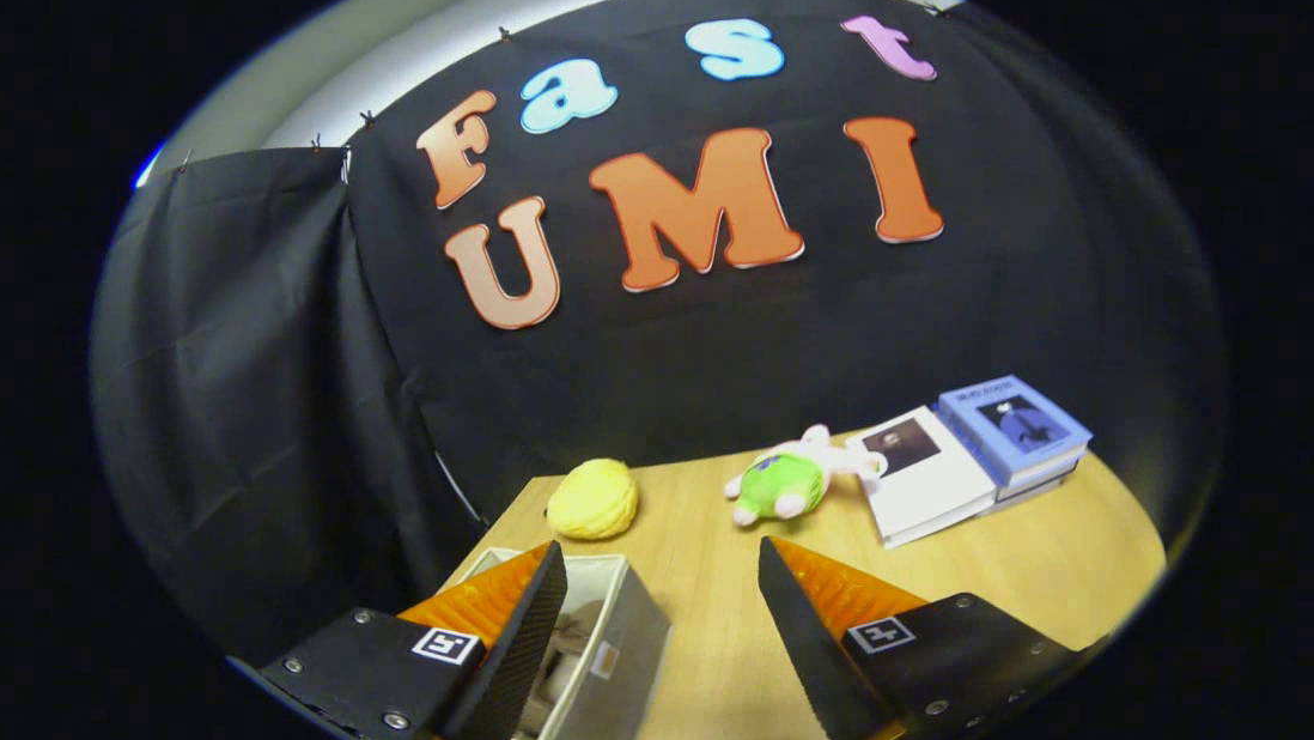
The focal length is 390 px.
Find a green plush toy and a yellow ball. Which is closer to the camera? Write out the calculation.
Green plush toy: at (784, 484), depth ≈ 47.6 cm
Yellow ball: at (592, 497), depth ≈ 59.7 cm
Comparison: 47.6 < 59.7
Answer: green plush toy
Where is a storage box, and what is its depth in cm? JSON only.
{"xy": [612, 667], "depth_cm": 25.7}
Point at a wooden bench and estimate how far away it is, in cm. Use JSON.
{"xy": [957, 574], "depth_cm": 29.9}
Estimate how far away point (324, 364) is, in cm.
74.3
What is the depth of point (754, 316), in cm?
72.7
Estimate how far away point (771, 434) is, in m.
0.80
